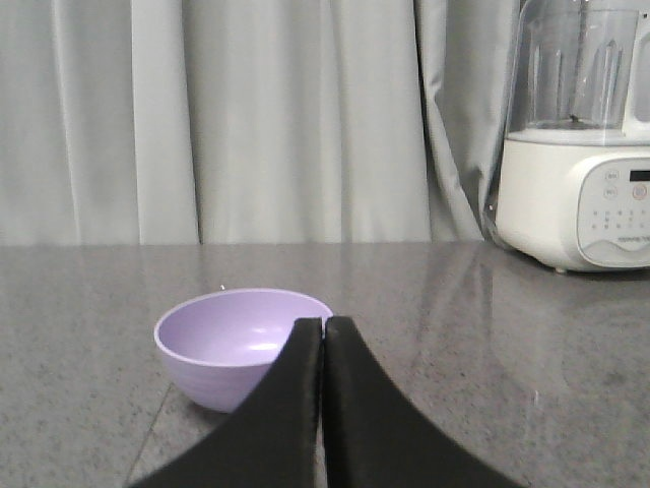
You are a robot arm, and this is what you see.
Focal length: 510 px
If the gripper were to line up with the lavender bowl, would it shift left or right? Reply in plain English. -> Left.
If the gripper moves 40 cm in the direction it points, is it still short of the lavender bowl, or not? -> Nope
